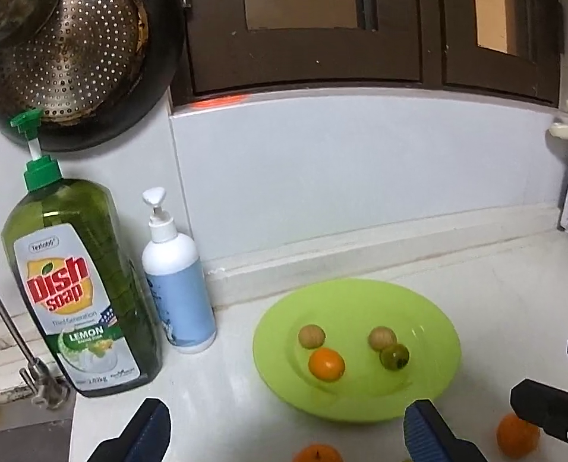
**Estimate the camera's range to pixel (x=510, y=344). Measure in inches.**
14.1 inches

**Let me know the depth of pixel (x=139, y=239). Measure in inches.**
16.4 inches

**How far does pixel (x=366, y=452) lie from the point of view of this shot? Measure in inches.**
10.2 inches

